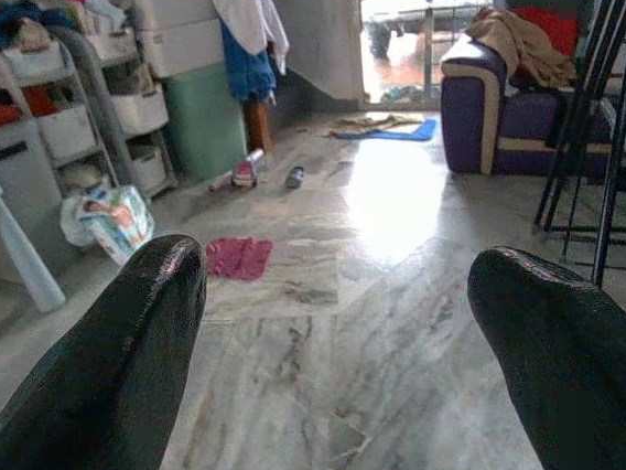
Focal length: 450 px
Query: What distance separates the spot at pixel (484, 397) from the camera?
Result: 38.2 in
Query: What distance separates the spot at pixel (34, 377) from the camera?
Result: 2.4 in
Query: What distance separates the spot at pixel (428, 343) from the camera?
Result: 44.1 in
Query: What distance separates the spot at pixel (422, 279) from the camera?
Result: 52.6 in
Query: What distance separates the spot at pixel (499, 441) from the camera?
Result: 34.8 in
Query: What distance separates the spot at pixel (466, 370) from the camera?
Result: 40.9 in
